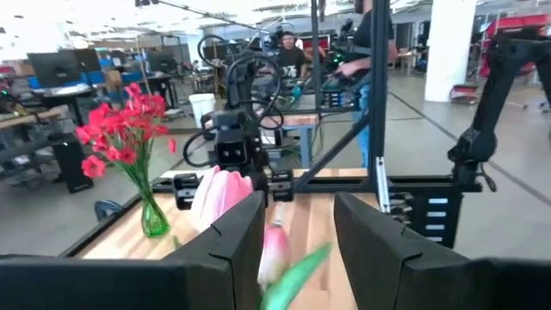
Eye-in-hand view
If I'm looking through this camera, how far away is the spot at pixel (506, 243)? Answer in centimeters. around 191.9 cm
If I'm looking through this camera, how far away is the spot at pixel (230, 147)? Answer in centimeters. around 42.6 cm
If I'm looking through this camera, how far away is the spot at pixel (40, 200)? Answer in centimeters. around 310.4 cm
If I'm looking through this camera, how far away is the spot at pixel (336, 183)? Answer in centimeters. around 89.1 cm
If I'm looking through this camera, how far away is the spot at pixel (372, 65)? Answer in centimeters. around 70.8 cm
If I'm looking through this camera, how far away is the spot at pixel (337, 89)? Answer in centimeters. around 207.3 cm
